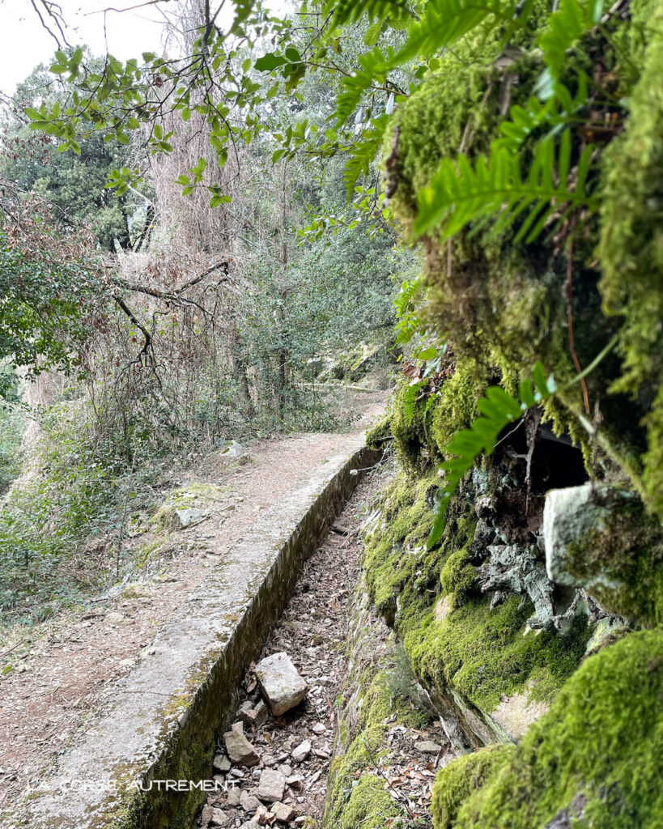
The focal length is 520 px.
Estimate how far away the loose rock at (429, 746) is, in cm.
233.2
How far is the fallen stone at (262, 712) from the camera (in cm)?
360.5
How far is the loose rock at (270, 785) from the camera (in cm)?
300.4
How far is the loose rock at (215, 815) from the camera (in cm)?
282.6
